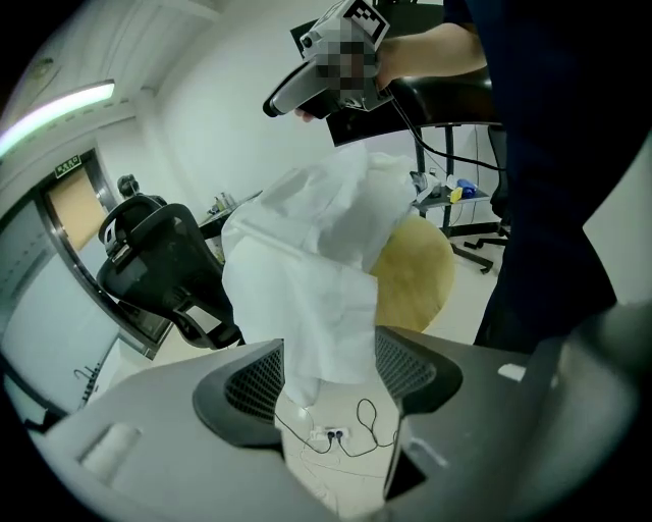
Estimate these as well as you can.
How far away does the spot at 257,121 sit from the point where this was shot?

98 centimeters

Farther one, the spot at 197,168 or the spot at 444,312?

the spot at 197,168

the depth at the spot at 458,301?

82 centimeters

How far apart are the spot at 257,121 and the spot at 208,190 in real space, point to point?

108 centimeters

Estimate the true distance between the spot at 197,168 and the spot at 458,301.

282 centimeters

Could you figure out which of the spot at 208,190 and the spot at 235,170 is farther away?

the spot at 208,190

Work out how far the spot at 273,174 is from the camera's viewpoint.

129 centimeters

